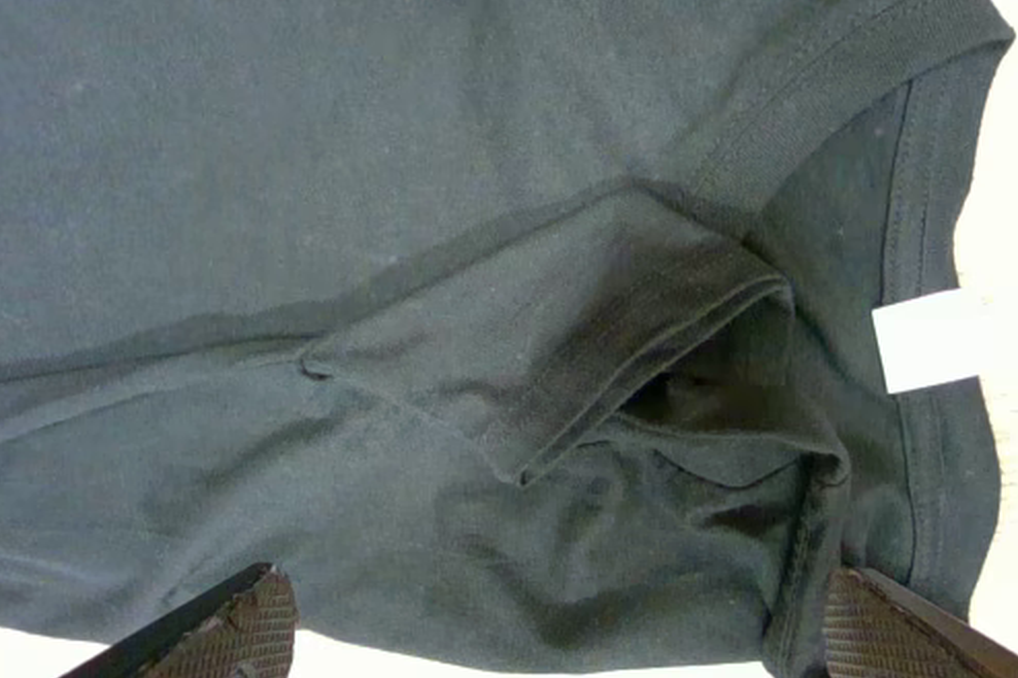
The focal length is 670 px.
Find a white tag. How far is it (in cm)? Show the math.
Location: (932, 336)
Endpoints: (881, 351), (985, 328)
Size in the image = sqrt((985 - 881)^2 + (351 - 328)^2) = 107 px
True size ≈ 3.2 cm
Distance = focal length * true size / size in the image = 670 * 3.2 / 107 = 20.0 cm
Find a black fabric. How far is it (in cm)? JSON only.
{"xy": [402, 270], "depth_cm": 23.8}
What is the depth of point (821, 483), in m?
0.21
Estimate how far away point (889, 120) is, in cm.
20.0
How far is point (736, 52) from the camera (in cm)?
20.3
